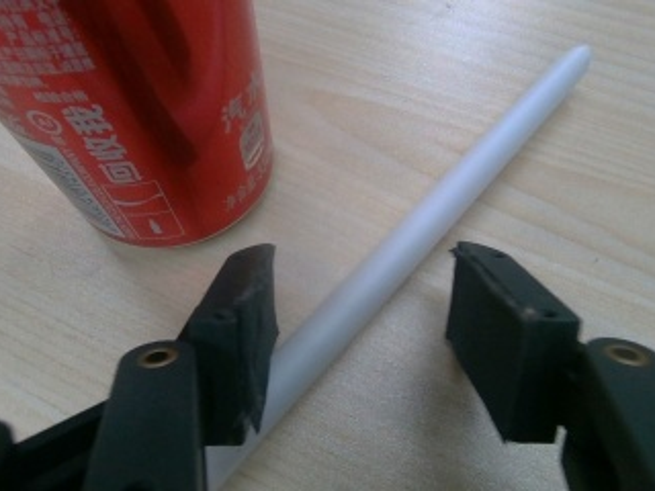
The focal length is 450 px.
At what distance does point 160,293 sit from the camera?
114 millimetres

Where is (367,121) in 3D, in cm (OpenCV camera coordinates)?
(1.3, -4.0, 14.3)

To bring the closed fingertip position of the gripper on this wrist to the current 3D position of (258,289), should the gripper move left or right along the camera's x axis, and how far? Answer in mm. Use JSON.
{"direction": "left", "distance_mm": 20}

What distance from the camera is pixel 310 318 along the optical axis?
0.351 ft

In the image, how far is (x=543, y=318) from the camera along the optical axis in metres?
0.065

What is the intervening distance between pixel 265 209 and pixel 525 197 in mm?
76

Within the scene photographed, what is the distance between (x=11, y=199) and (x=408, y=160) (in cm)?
11.7

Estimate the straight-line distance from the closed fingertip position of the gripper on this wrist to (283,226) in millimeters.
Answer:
26

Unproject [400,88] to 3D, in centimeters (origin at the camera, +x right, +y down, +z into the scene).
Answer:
(2.4, -5.3, 15.0)

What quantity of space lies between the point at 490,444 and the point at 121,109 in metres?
0.101

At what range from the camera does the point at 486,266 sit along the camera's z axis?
0.082 meters

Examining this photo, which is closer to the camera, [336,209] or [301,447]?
[301,447]

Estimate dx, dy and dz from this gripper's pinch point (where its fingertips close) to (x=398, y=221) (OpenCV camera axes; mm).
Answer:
(11, -13, 8)

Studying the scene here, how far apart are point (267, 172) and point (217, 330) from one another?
64 millimetres

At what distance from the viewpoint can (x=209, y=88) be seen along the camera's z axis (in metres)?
0.082

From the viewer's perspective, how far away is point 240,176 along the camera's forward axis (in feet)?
0.350

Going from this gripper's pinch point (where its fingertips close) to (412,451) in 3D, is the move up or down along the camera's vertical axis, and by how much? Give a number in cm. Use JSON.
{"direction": "down", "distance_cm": 3.9}

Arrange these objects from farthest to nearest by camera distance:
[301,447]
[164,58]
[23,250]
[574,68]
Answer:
[574,68] > [23,250] > [301,447] > [164,58]

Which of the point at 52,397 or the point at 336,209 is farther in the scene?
the point at 336,209

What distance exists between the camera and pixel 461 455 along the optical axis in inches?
3.88

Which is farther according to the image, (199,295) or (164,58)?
(199,295)

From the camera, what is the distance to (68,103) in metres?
0.070

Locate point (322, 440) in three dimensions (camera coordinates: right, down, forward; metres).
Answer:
(-0.001, 0.044, 0.099)

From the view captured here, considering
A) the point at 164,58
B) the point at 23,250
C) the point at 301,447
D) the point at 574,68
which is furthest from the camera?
the point at 574,68

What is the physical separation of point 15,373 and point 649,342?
6.11 inches

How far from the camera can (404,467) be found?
0.319ft

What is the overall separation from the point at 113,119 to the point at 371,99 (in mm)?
92
